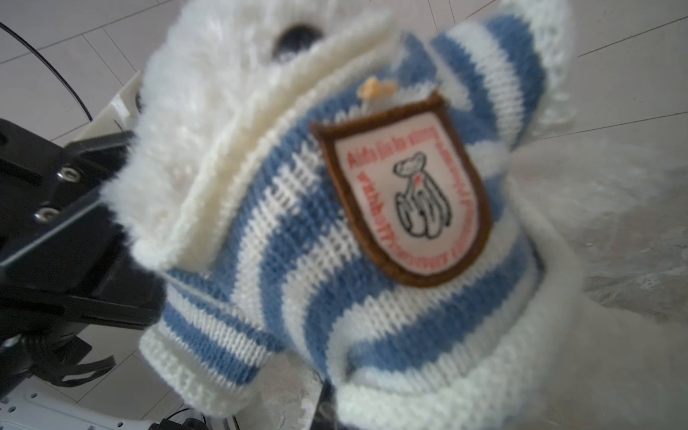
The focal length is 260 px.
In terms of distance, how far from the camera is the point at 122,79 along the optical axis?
54.3cm

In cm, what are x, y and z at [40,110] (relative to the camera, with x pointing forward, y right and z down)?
(47.1, -55.6, -18.0)

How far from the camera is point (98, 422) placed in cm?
28.3

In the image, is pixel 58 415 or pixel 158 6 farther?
pixel 158 6

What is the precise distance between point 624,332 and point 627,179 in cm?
28.9

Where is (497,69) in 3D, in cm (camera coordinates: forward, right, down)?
(7.3, 4.1, -3.6)

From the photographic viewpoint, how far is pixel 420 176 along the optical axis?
56 millimetres

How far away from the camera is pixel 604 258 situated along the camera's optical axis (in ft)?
1.17

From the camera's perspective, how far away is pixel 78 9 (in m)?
0.51

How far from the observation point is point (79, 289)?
99 millimetres

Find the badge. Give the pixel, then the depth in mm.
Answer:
[409,196], 55 mm

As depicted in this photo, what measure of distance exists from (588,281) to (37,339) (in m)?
0.53

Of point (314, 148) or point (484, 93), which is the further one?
point (484, 93)

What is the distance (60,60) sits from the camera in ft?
1.61

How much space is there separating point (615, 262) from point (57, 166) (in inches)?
21.63

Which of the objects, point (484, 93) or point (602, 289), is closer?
point (484, 93)

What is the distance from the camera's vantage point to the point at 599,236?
38.8 centimetres

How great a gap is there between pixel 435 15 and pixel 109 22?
653 mm
